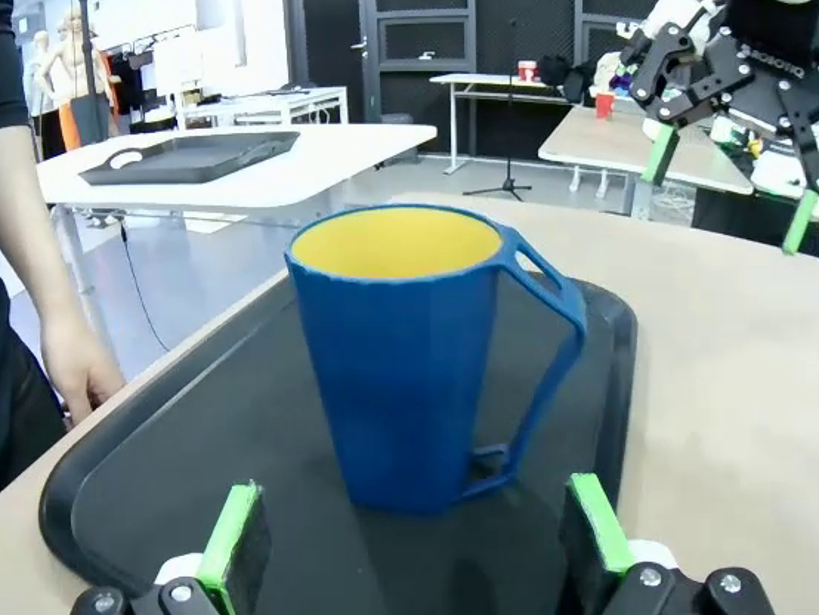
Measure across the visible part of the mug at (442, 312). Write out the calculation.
True size ≈ 12.9 cm
Edges: (414, 204), (489, 490)
Size in pixels = sqrt((489 - 414)^2 + (490 - 204)^2) = 296 px
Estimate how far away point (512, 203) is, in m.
0.611
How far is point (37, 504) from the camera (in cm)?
22.8
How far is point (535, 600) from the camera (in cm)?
18.9
